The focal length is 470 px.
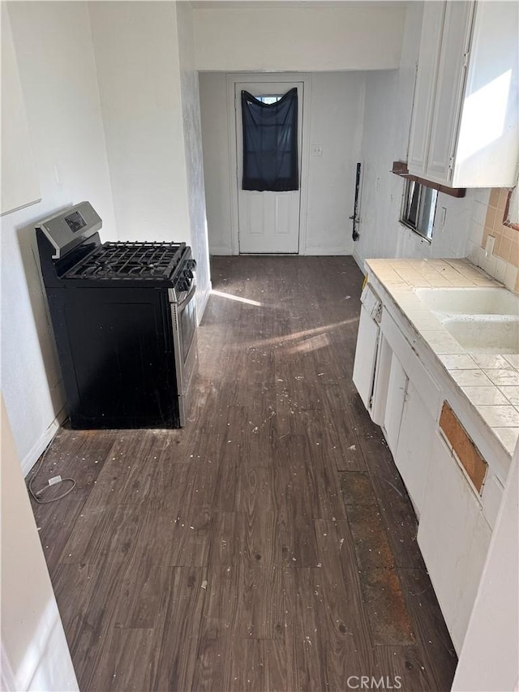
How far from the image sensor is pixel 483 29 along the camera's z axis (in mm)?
1990

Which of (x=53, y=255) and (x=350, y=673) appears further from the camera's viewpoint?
(x=53, y=255)

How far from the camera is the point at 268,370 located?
346 cm

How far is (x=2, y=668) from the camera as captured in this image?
0.85m

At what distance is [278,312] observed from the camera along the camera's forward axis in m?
4.50

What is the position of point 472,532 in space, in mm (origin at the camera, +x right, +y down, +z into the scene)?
(618, 542, 1361)

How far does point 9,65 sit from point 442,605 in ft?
8.34

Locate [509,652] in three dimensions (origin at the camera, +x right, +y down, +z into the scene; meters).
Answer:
(0.48, 0.59, 0.90)

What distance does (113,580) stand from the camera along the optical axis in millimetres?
1843

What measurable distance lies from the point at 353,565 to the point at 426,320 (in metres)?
1.05

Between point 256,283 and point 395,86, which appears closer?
point 395,86

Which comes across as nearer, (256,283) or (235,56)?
(235,56)

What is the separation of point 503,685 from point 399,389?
1.35 m

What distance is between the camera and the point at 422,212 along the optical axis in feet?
12.1

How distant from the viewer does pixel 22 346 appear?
7.85 ft

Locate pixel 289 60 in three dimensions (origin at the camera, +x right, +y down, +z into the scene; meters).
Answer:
(0.27, -2.56, 4.20)

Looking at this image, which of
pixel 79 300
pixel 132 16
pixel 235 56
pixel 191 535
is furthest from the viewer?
pixel 235 56

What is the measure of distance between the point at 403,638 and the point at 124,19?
3.92 m

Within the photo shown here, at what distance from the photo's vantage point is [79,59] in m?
3.07

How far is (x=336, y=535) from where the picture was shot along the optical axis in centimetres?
205

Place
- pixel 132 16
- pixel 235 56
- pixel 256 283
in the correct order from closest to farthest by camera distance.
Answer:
pixel 132 16 → pixel 235 56 → pixel 256 283

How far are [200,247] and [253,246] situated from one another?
212 centimetres

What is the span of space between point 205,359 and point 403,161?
2413mm
